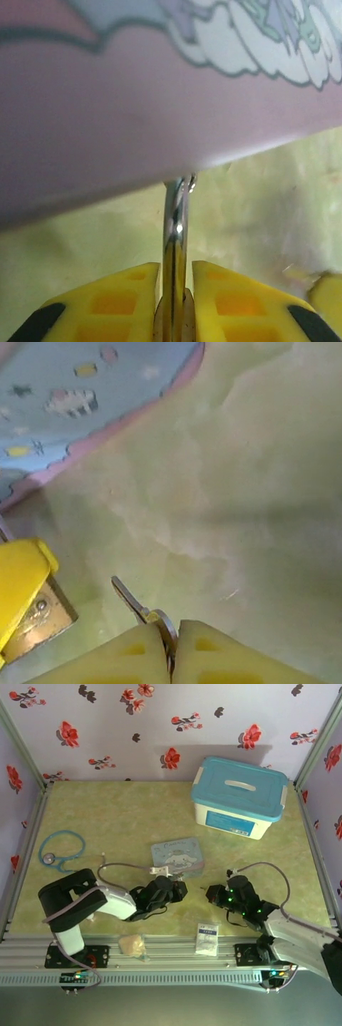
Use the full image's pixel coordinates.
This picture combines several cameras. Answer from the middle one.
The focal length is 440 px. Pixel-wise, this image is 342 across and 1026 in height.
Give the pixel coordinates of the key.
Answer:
(132, 601)

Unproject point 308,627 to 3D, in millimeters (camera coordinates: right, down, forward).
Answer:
(34, 29, 112)

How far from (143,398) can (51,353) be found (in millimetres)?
44

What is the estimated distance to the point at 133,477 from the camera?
158mm

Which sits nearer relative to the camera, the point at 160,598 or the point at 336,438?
the point at 336,438

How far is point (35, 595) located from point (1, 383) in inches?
2.79

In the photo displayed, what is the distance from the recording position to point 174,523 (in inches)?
5.68

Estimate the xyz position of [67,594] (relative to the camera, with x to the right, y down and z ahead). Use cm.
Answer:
(-4.4, 3.5, 18.8)

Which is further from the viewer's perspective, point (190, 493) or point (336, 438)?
point (190, 493)

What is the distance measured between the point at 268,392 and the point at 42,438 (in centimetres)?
8.0

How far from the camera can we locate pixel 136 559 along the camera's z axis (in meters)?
0.157

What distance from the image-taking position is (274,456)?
0.118 m

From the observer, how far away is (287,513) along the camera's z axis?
0.379ft

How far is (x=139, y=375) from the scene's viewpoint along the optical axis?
130mm

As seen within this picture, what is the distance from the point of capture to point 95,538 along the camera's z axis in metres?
0.174

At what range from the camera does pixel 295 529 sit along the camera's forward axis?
114mm

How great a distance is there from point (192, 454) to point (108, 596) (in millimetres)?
66

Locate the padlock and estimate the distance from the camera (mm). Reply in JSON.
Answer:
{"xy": [45, 613], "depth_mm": 155}

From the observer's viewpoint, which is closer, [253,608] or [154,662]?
[154,662]
